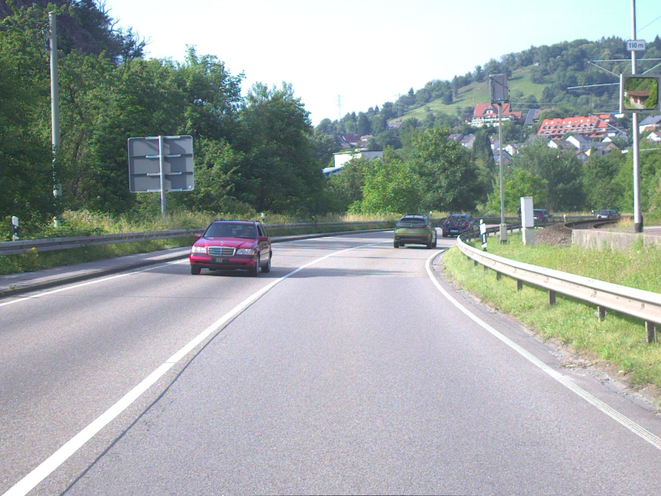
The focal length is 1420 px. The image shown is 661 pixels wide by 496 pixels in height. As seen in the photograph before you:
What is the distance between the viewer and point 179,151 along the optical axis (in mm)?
59313

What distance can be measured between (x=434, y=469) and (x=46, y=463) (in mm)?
2330

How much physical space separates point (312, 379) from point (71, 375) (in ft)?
7.25

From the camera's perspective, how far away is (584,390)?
1249 cm

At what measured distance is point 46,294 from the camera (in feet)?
81.2

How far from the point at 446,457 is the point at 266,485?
1441 millimetres

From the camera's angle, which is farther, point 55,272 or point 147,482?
point 55,272

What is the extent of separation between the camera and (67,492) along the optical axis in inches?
307

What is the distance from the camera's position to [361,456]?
8909 mm

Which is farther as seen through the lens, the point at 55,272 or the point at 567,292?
the point at 55,272

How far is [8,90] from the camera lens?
39076 mm

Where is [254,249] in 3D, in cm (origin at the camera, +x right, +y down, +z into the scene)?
(-197, 3, 3664)

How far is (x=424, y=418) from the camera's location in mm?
10624

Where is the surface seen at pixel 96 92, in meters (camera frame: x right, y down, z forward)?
(-11.29, -7.44, 68.41)

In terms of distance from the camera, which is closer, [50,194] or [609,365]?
[609,365]

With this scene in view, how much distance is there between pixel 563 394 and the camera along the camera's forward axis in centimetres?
1209

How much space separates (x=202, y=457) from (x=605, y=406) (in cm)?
389

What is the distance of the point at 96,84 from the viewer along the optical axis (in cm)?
6669

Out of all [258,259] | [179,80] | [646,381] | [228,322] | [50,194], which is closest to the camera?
[646,381]

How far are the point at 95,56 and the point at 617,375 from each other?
182ft

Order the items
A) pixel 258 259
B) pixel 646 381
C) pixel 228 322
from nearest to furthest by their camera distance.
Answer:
1. pixel 646 381
2. pixel 228 322
3. pixel 258 259

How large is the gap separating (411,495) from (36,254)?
87.8 ft

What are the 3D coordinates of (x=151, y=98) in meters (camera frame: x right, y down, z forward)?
(-8.69, -7.24, 68.95)
